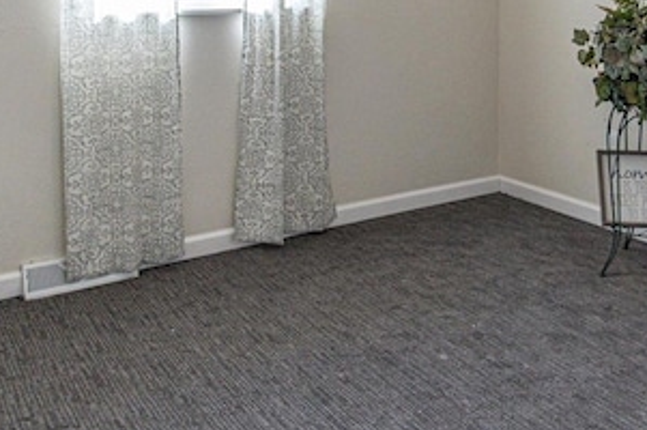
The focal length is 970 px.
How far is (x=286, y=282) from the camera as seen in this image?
399 centimetres

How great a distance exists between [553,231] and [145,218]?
6.19 feet

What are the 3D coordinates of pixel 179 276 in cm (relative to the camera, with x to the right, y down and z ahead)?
(-58, 25, 410)

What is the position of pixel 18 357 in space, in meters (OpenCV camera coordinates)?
(-0.99, 0.47, 3.33)

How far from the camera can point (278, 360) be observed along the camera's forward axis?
3.23m

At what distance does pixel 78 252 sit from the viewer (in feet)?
12.9

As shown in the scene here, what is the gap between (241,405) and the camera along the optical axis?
2.92 metres

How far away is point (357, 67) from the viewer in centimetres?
468

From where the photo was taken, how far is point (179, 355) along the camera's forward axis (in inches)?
130

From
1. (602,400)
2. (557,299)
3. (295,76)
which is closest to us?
(602,400)

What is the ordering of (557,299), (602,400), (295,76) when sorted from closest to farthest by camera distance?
(602,400) < (557,299) < (295,76)

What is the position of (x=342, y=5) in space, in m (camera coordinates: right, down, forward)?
(0.09, -0.98, 4.57)

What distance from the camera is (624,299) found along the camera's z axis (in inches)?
143

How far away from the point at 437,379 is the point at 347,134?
1.93 m

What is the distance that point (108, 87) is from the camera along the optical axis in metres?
3.91

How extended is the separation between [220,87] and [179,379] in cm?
159

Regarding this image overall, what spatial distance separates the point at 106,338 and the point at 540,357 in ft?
4.88

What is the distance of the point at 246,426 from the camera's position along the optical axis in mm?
2787

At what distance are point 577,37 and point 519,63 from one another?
110 centimetres

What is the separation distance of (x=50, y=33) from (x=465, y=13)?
7.05 ft

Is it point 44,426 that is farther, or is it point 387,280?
point 387,280

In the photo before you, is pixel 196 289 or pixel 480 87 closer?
pixel 196 289
